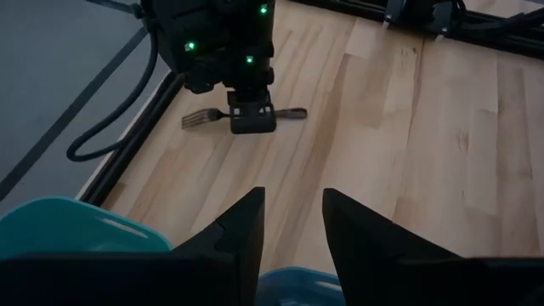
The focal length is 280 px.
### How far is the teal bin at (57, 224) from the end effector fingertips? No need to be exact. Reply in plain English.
The distance from the fingertips to the teal bin at (57, 224) is 12 in.

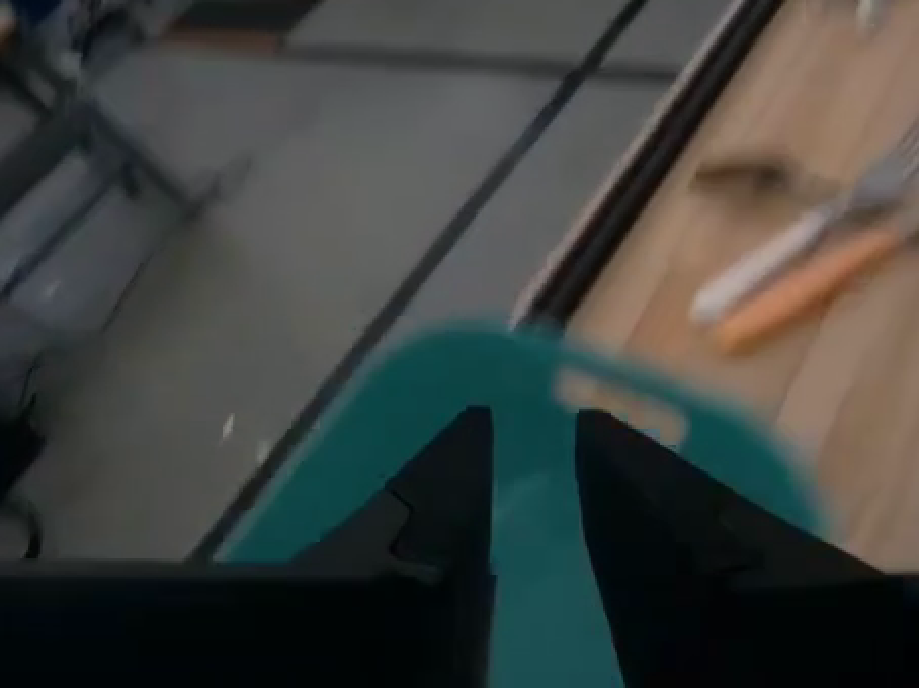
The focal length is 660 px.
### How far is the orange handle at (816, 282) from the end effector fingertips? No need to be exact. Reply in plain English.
The distance from the fingertips to the orange handle at (816, 282) is 12 in.

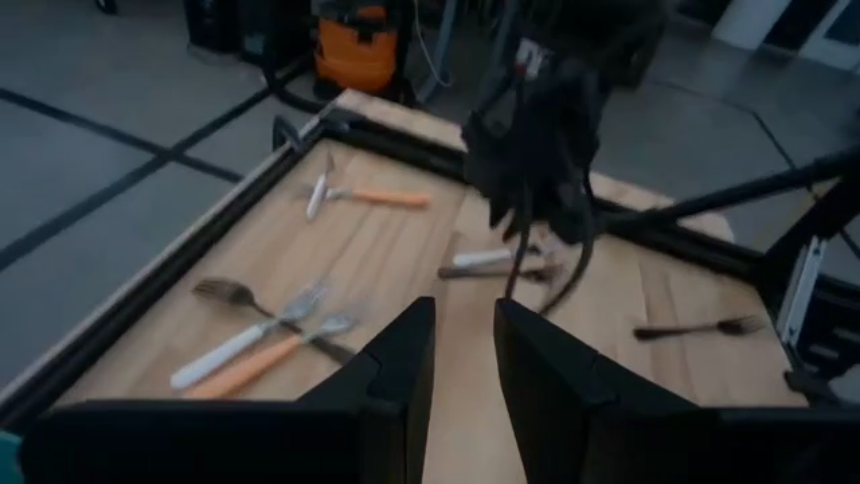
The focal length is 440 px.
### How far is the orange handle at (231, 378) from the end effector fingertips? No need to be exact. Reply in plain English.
The distance from the fingertips to the orange handle at (231, 378) is 14 in.

